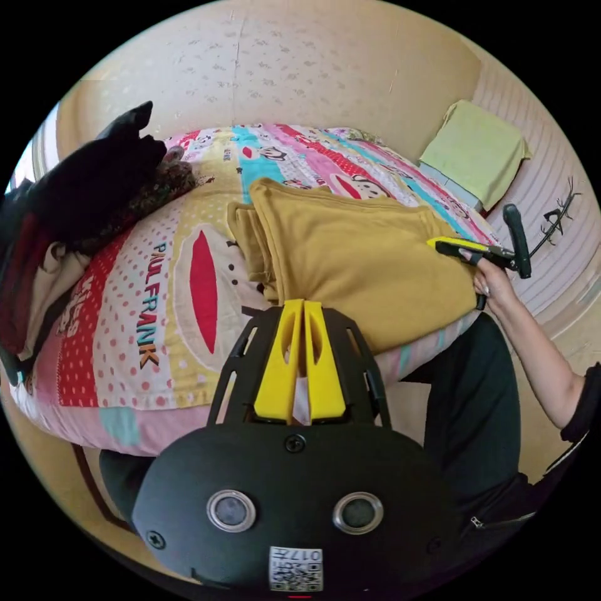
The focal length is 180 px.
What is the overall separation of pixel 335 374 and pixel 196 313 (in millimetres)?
163

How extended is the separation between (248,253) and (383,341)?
0.635ft

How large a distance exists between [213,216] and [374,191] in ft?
1.543

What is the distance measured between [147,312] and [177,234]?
0.473ft

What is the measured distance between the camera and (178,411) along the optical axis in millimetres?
129

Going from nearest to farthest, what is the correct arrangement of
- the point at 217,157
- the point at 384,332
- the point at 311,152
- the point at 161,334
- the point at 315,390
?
1. the point at 315,390
2. the point at 161,334
3. the point at 384,332
4. the point at 217,157
5. the point at 311,152

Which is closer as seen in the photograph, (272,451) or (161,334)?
(272,451)

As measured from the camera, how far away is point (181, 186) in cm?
28.3

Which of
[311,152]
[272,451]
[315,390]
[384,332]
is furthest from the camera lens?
[311,152]

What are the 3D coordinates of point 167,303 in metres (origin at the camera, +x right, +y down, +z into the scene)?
(-0.156, -0.003, 0.169)

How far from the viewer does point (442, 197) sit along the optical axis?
0.665 metres

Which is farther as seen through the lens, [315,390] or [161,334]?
[161,334]

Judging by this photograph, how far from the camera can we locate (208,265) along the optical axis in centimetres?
20.5

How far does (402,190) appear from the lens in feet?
1.740

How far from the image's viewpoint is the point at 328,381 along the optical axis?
0.236 feet

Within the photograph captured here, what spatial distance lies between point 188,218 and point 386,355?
1.242 feet

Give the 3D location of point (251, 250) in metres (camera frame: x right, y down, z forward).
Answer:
(-0.063, -0.070, 0.208)

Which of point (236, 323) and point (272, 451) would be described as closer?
point (272, 451)

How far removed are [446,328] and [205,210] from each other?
47.1 cm

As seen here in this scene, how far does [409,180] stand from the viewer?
66.6 centimetres

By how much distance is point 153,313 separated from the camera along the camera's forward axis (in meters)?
0.159

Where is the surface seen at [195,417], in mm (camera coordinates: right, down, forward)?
(-105, 110, 134)

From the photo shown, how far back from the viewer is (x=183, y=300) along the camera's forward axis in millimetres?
176
